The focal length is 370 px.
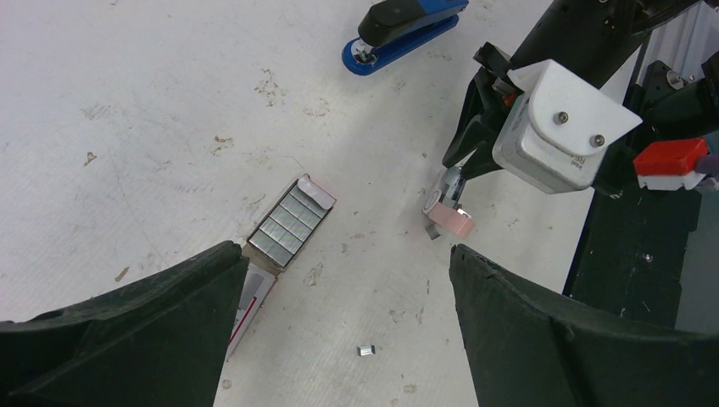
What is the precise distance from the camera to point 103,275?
261 mm

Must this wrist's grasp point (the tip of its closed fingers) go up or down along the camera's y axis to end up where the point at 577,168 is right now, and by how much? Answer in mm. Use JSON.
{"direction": "up", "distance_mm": 35}

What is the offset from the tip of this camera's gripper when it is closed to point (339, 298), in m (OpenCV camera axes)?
(-0.010, 0.058, 0.155)

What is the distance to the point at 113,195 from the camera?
0.901 feet

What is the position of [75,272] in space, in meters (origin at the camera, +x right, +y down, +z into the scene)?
(-0.199, 0.046, 0.256)

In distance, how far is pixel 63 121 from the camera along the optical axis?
0.908ft

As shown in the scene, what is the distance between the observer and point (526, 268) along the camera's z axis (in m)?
0.363

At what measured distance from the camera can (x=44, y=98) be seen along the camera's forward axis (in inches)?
10.89

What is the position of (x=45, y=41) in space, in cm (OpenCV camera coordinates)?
(-24.7, -13.1, 28.7)

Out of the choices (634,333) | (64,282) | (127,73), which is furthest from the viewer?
(127,73)

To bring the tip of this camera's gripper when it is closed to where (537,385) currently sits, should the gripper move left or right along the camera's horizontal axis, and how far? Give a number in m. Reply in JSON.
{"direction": "right", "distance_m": 0.042}

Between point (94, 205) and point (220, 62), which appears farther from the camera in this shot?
point (220, 62)

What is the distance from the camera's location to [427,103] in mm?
378

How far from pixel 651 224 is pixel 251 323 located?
0.454 m

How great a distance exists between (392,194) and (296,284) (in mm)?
119

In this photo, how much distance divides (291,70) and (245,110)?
0.198 ft

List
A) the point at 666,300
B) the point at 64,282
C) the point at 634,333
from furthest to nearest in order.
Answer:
the point at 666,300, the point at 64,282, the point at 634,333

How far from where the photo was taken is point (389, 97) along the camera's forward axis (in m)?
0.366

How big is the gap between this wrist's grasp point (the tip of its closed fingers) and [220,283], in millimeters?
49

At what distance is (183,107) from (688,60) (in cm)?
67.9

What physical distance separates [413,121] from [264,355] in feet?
0.825

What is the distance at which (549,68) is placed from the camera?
0.161m

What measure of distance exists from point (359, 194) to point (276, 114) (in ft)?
0.336

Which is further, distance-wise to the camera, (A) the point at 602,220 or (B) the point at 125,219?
(A) the point at 602,220

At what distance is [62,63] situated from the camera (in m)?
0.287

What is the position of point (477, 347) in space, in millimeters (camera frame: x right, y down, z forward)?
(37, 43, 113)

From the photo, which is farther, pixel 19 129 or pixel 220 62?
pixel 220 62
